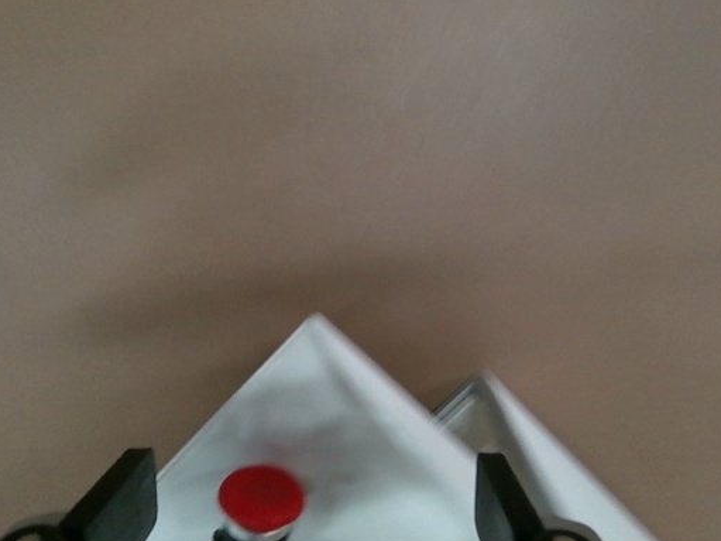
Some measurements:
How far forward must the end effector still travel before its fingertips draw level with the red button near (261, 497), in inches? 3.4 in.
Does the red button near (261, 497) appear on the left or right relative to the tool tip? Left!
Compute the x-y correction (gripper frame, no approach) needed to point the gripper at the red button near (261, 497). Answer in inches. 1.3 in to the left and 2.3 in down.
